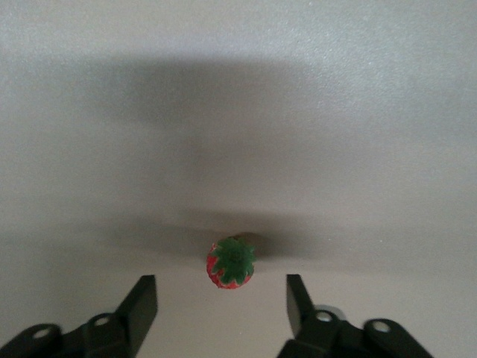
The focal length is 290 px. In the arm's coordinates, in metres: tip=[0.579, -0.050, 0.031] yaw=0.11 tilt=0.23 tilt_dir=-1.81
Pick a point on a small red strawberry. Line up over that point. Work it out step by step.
Small red strawberry: pixel (231, 257)
Where the gripper would land: (223, 273)
Offset right in the image ~ 0.004 m
Offset up in the image ~ 0.008 m
Image right, in the arm's axes = (cos(yaw), sin(yaw)) = (cos(0.11), sin(0.11)) = (0.994, 0.110)
Image up, in the arm's axes = (-sin(yaw), cos(yaw)) = (-0.110, 0.994)
Move = offset right * image right + offset up * image up = 0.004 * (0.994, 0.110) + 0.008 * (-0.110, 0.994) = (0.003, 0.008) m
New position = tip + move = (0.579, -0.050) + (0.003, 0.008) = (0.582, -0.042) m
Distance to move = sqrt(0.003**2 + 0.008**2) = 0.009 m
Lined up already (within 0.02 m)? 0.009 < 0.02, so yes
